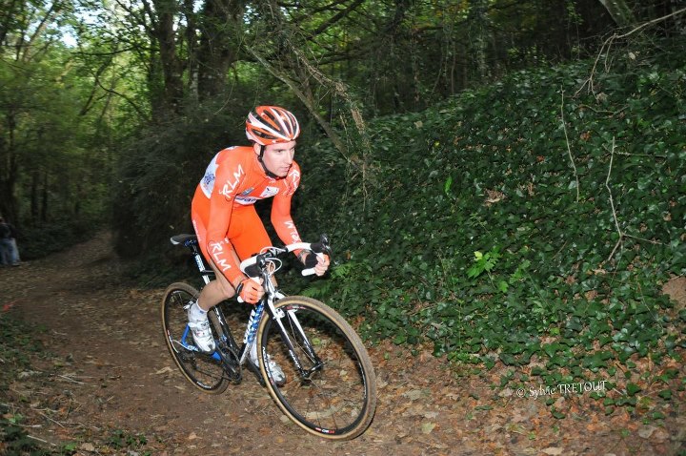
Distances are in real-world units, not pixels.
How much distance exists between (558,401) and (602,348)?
23.9 inches

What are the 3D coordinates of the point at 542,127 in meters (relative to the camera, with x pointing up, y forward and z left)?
(1.08, 6.17, -2.14)

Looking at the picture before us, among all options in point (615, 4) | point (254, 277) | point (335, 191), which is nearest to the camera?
point (254, 277)

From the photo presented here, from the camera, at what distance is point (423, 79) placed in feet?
37.5

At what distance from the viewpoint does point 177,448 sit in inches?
187

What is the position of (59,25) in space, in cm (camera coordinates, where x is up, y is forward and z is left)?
(535, 1520, 749)

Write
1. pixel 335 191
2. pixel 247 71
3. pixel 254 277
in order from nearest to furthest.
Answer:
pixel 254 277
pixel 335 191
pixel 247 71

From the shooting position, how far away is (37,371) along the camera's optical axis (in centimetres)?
625

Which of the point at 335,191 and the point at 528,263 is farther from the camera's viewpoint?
the point at 335,191

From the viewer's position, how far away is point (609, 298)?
4.86 meters

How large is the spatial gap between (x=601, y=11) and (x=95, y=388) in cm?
1052

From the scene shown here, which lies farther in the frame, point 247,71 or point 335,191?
point 247,71

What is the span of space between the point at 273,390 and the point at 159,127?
842cm

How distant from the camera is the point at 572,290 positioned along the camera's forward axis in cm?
506

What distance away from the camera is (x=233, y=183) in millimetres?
4664

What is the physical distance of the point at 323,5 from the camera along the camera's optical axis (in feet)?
42.4

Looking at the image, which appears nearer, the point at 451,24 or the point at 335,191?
the point at 335,191

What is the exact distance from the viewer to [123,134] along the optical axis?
59.6ft

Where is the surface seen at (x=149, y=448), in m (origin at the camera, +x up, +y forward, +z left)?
(-1.79, 4.68, 1.58)

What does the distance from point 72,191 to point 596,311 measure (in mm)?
26573

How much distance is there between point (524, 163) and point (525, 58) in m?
5.88

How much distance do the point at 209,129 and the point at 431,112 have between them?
4.28 meters

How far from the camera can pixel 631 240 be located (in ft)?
16.4
